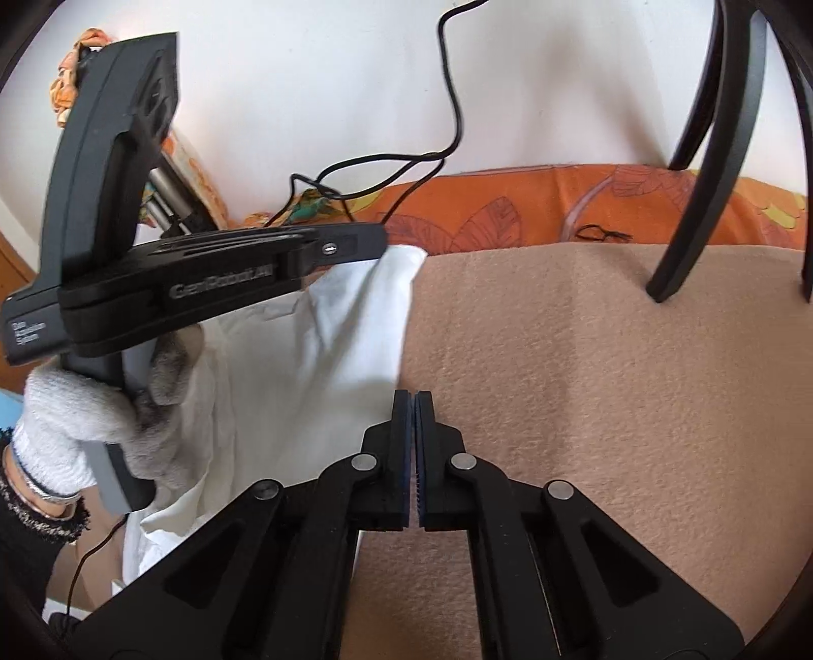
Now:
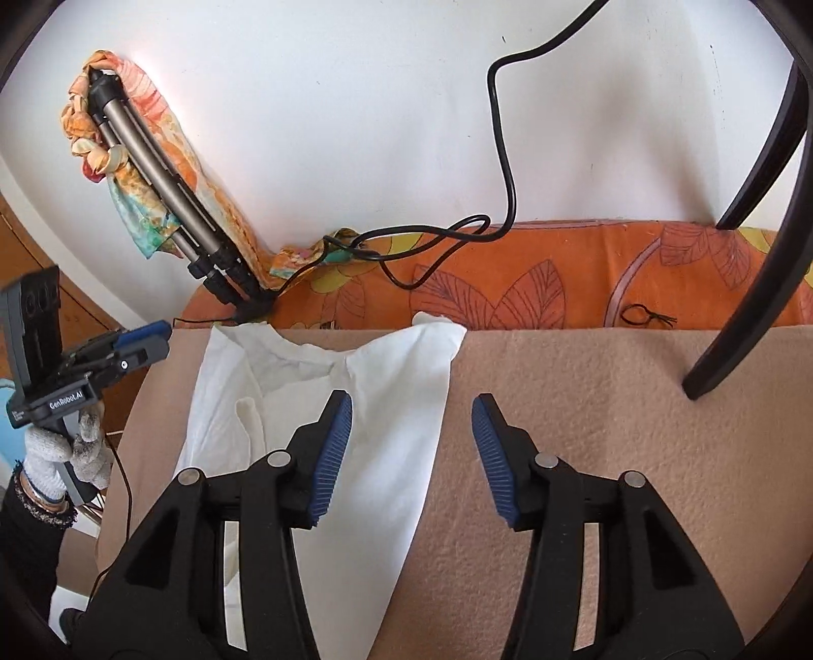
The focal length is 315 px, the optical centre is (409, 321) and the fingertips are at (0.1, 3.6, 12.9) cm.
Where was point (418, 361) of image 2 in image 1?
[379, 281]
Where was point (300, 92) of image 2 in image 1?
[274, 58]
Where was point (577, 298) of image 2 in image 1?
[532, 225]
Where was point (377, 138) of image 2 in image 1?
[342, 96]
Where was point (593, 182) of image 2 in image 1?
[544, 130]
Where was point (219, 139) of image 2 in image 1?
[197, 110]
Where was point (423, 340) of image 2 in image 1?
[382, 262]
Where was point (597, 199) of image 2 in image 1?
[550, 150]
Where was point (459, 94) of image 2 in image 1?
[415, 50]
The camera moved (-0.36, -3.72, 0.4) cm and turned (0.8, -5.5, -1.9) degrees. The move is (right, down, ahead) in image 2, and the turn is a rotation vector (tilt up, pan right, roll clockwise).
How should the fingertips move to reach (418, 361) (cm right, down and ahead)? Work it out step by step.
In image 1: (379, 281)
Lens distortion: small
Without the rotation = (379, 281) rotated by (-0.8, 5.5, 1.9) degrees = (411, 285)
Parallax in y = 285 - 361 = -76 px
Pixels from centre = 285 - 321 = -36 px
Depth = (focal length · move down - pixels from centre · move ahead) / parallax = (315 · (-3.72) - (-36) · 0.4) / (-76) = (-1171.8 - (-14.4)) / (-76) = -1157.4 / (-76) = 15.2 cm
Right of the camera = (x - centre x) · depth / focal length = (418 - 409) · 15.2 / 315 = 0.4 cm
Down from the camera = (y - centre y) · depth / focal length = (361 - 321) · 15.2 / 315 = 1.9 cm
From the fingertips = (right, down, depth) - fingertips = (0.4, 1.9, 15.2) - (0.1, 3.6, 12.9) = (0.3, -1.7, 2.3) cm
Between the fingers? no
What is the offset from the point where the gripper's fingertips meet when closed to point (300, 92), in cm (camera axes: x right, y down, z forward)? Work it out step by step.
In image 1: (274, 58)
Lens distortion: too large to triangulate
Estimated depth ≈ 15.4 cm
Right of the camera ≈ -7.1 cm
Down from the camera ≈ -14.8 cm
From the fingertips = (right, down, depth) - fingertips = (-7.1, -14.8, 15.4) - (0.1, 3.6, 12.9) = (-7.2, -18.4, 2.5) cm
Between the fingers? no
